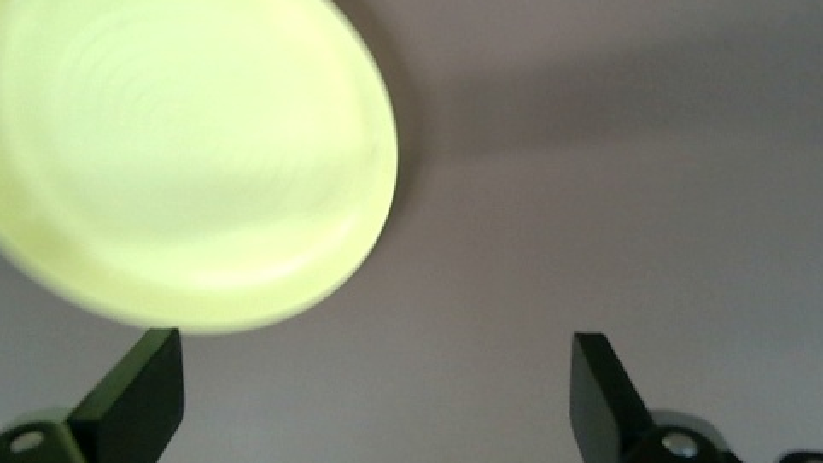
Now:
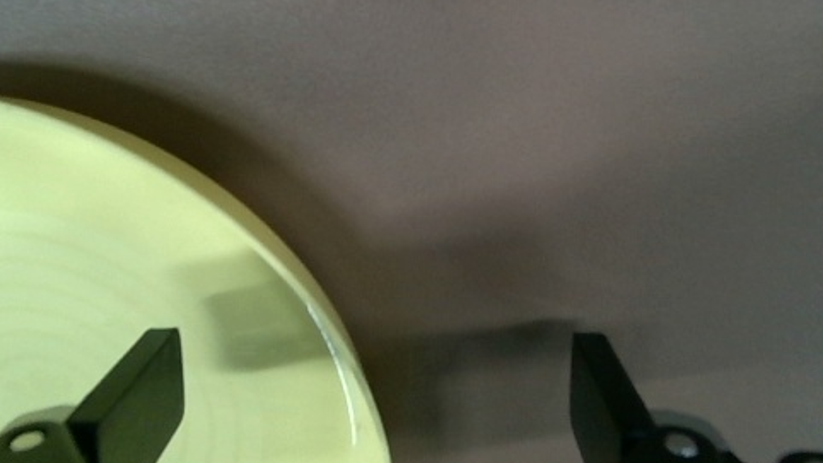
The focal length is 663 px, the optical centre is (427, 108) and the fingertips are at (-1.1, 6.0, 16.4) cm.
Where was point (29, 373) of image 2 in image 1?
[178, 110]
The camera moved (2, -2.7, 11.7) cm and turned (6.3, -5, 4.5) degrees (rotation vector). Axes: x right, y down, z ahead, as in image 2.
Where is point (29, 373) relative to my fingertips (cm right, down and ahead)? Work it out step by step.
In image 1: (178, 110)
Lens distortion: small
Corrected for the turn = (178, 110) rotated by (-6.3, 5, -4.5) degrees = (244, 199)
Disparity in x = 244 - 29 = 215 px
Pixels from centre = 244 - 427 = -183 px
Depth = (focal length * move right - pixels from centre * move ahead) / disparity = (663 * 2 - (-183) * 11.7) / 215 = (1326 - (-2141.1)) / 215 = 3467.1 / 215 = 16.1 cm
Right of the camera = (x - centre x) * depth / focal length = (29 - 427) * 16.1 / 663 = -9.7 cm
Down from the camera = (y - centre y) * depth / focal length = (373 - 108) * 16.1 / 663 = 6.4 cm
From the fingertips = (right, down, depth) - fingertips = (-9.7, 6.4, 16.1) - (-1.1, 6.0, 16.4) = (-8.6, 0.4, -0.3) cm
Between the fingers? no
